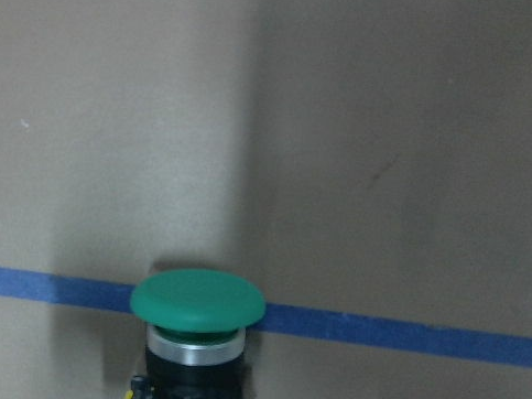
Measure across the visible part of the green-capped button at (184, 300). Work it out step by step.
Real span: about 3.8 cm
Endpoints: (131, 300), (263, 300)
Span in pixels = 263 - 131 = 132 px
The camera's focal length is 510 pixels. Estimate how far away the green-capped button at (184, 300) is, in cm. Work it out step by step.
Depth = focal length * real span / span in pixels = 510 * 3.8 / 132 = 14.7 cm
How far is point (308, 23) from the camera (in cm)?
15.1
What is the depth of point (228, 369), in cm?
14.6
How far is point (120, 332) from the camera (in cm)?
17.3
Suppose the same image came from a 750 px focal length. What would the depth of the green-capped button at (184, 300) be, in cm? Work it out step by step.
Depth = focal length * real span / span in pixels = 750 * 3.8 / 132 = 21.6 cm
